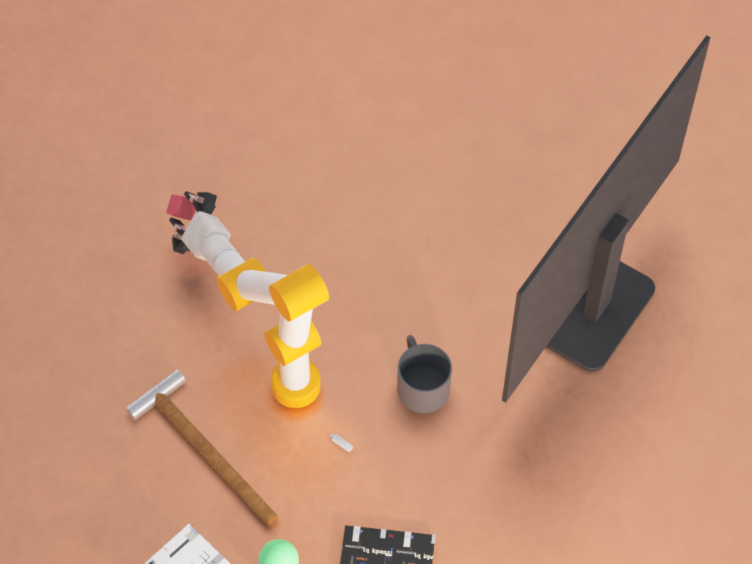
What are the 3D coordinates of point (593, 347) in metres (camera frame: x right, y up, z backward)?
(0.378, -0.114, -3.270)

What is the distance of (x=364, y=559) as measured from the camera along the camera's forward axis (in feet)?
10.04

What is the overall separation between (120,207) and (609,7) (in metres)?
1.03

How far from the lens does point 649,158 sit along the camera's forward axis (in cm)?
311.0

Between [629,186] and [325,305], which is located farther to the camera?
[325,305]

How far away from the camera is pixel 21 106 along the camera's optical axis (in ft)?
11.59

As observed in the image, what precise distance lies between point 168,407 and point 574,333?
2.344 ft

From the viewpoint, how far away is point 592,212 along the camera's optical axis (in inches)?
115.60

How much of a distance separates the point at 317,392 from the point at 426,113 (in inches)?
24.61

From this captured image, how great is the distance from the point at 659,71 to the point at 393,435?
3.019ft

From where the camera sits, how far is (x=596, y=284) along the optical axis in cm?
318.8

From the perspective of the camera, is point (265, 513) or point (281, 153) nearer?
point (265, 513)

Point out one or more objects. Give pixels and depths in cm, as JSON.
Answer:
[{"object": "plug", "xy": [341, 442], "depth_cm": 317.9}, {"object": "block", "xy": [181, 207], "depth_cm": 329.0}]

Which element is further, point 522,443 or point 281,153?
point 281,153

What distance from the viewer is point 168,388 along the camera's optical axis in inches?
126.45

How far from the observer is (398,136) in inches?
137.96

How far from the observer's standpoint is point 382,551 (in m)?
3.07

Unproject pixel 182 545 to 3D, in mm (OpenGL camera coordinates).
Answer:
(-310, -422, -3023)
